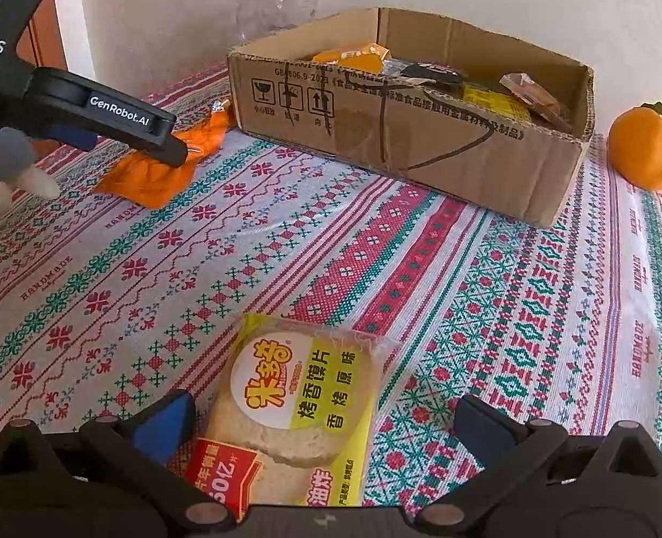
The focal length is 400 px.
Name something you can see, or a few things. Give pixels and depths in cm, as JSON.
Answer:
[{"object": "orange packet", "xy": [151, 177], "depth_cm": 24.3}, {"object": "yellow toasted bun-slice packet", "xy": [302, 409], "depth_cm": 12.5}, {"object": "box", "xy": [405, 134], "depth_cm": 22.9}, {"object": "whole tangerine", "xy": [645, 147], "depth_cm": 26.9}, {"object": "cup", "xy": [278, 9], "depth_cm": 41.1}]

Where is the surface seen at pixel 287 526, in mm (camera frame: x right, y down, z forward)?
(-6, 38, 50)

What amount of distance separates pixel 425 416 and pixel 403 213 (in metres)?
0.127

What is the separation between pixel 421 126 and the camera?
219 millimetres

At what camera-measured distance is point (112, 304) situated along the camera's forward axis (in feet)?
0.598

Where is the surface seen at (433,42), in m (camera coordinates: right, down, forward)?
(0.116, -0.260, 0.394)

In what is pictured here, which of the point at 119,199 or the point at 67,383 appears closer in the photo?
the point at 67,383

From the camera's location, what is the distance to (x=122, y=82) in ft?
2.450

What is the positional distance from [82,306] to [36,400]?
0.057 metres

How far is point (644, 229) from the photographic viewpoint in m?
0.249

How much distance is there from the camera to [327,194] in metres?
0.247

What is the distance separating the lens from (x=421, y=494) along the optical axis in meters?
0.124

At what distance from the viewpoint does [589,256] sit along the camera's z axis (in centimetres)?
21.9

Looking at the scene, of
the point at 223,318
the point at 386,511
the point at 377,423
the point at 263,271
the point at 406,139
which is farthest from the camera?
the point at 406,139

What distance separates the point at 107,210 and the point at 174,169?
0.053 meters

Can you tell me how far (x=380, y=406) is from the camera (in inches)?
5.89

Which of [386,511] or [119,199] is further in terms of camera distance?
[119,199]

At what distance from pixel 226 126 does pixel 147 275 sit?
0.143 meters
